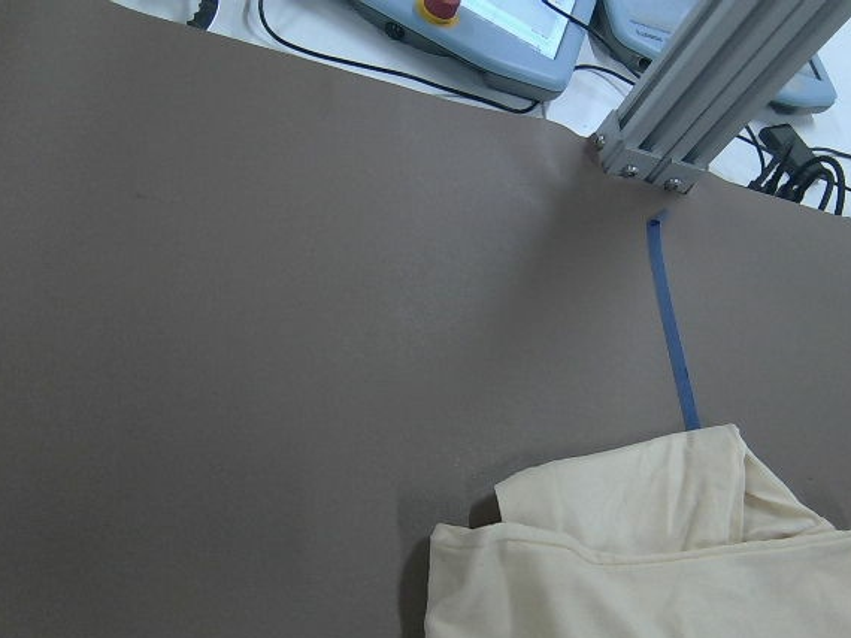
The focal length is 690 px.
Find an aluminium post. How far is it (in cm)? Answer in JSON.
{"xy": [654, 135], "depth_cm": 40.7}
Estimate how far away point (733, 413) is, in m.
0.380
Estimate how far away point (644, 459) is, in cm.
32.6
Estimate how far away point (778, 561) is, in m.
0.322
